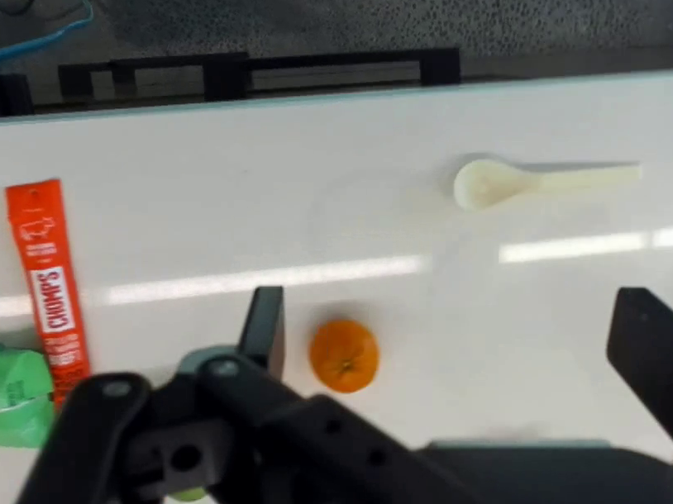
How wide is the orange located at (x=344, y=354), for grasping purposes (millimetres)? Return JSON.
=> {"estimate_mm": 53}
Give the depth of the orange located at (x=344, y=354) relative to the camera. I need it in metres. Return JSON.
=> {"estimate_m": 0.439}
